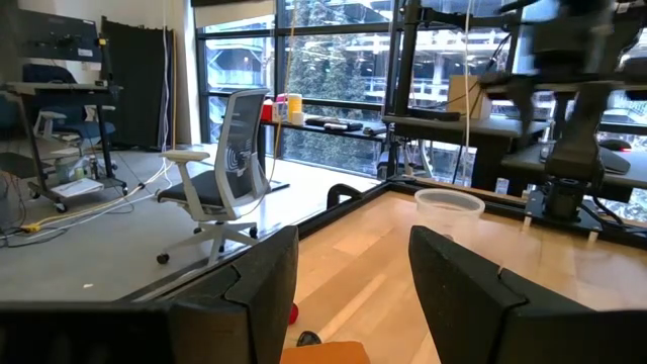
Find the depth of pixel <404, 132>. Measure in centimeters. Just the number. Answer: 114.2
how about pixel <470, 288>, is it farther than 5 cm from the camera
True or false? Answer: True
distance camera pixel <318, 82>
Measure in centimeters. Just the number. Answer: 365.6
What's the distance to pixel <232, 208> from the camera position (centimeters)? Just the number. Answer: 165.8
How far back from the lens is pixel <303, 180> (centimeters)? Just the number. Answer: 356.9
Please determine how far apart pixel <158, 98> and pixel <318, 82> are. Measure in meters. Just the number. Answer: 1.948
